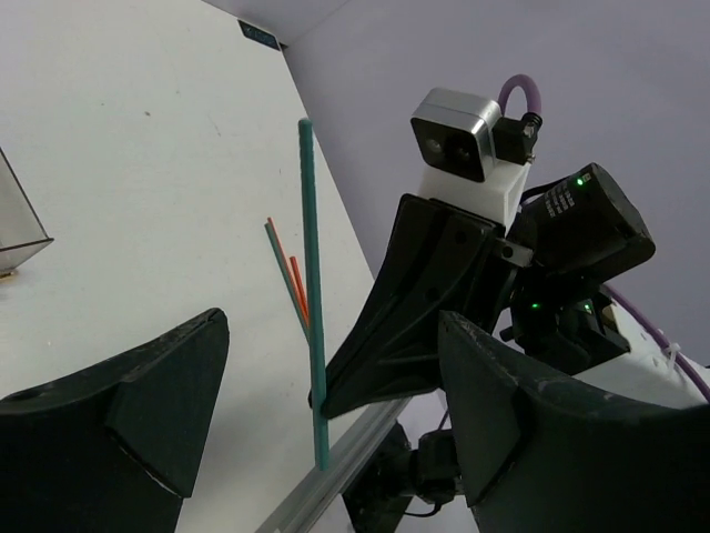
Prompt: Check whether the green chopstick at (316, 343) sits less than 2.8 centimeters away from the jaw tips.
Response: nope

